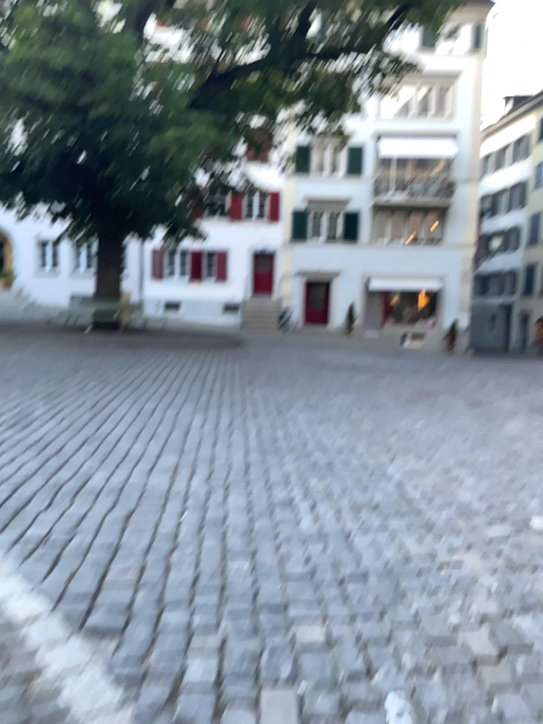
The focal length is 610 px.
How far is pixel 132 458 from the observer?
450 cm

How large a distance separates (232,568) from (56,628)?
2.76 ft

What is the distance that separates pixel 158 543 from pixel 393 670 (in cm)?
141

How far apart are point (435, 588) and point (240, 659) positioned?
3.42 feet

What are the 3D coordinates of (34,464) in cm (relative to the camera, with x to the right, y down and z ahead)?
(-168, 78, 429)

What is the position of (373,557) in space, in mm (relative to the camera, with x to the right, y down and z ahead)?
(519, 1023, 3049)

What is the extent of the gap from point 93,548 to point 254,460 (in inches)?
69.4

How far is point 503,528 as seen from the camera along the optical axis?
3463 millimetres

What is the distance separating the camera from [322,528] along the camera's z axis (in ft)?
11.1

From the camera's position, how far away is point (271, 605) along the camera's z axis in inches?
100

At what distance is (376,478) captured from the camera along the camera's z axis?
14.2ft

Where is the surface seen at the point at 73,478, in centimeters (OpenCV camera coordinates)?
(-131, 83, 403)

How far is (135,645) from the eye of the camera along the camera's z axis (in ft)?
7.30

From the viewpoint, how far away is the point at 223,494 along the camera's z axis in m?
3.85

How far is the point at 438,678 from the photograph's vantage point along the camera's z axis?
2.10 m

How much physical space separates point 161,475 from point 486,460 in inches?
100

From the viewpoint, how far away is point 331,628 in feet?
7.86
